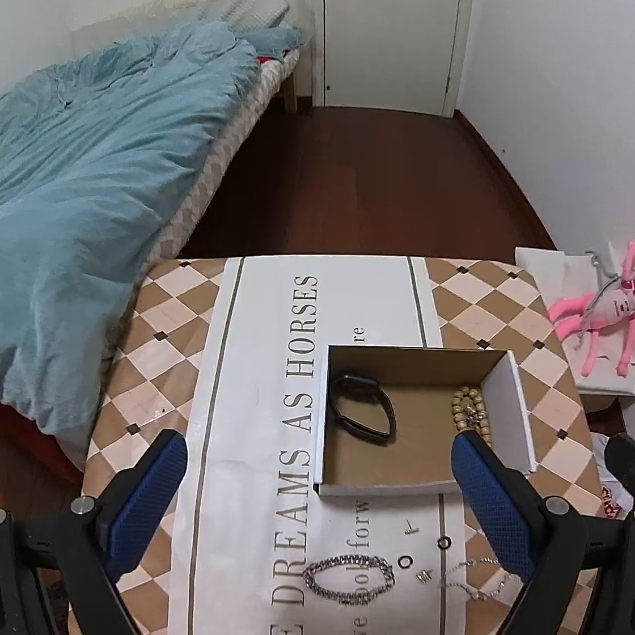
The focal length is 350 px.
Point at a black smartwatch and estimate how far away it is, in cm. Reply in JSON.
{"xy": [356, 387], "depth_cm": 32.1}
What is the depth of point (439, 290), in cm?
42.1
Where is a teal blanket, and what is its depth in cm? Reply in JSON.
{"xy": [25, 328], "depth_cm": 25.8}
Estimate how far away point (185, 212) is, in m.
0.550
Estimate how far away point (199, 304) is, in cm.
41.1
